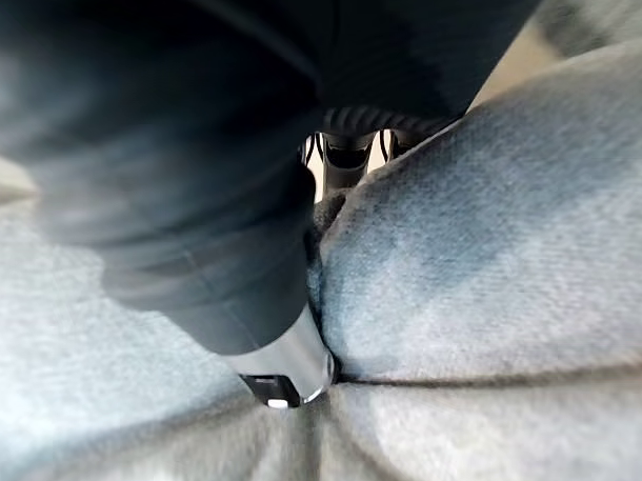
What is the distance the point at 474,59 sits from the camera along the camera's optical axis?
6.8 centimetres

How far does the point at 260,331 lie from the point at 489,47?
0.087 m

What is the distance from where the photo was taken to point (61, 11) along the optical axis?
0.117 feet

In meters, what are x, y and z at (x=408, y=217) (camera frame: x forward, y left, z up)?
(0.089, -0.024, 0.006)

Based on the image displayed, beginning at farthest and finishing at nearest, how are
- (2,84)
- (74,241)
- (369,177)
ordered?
(369,177) > (74,241) > (2,84)

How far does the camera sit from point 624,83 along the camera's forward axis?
0.068 m

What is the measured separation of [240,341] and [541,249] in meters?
0.082

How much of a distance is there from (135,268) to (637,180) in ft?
0.346

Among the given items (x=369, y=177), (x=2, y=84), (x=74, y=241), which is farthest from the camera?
(x=369, y=177)

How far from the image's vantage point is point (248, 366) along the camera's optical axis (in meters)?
0.098

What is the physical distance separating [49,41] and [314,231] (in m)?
0.069

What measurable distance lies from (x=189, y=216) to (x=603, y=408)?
3.64 inches

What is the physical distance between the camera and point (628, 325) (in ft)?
0.216

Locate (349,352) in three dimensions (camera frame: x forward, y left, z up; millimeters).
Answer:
(103, -10, -37)

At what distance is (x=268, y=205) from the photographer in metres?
0.068

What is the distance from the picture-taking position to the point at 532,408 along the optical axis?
7.4 cm

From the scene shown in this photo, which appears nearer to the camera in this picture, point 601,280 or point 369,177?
point 601,280

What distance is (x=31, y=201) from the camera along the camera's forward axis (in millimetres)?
102

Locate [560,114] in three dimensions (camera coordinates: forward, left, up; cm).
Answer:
(7.4, -5.4, 2.8)

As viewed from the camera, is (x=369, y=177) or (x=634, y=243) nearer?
(x=634, y=243)

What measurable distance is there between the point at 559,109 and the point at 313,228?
65mm

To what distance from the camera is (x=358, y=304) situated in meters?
0.095
